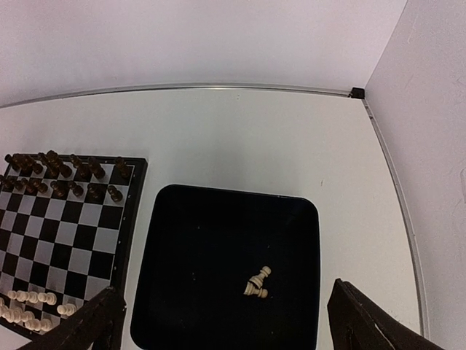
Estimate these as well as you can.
Only counting the approach direction, the dark blue tray located at (212,241) is forward of the fingertip plane by 17.5 centimeters.
Relative to my fingers, the dark blue tray located at (212,241) is on my left.
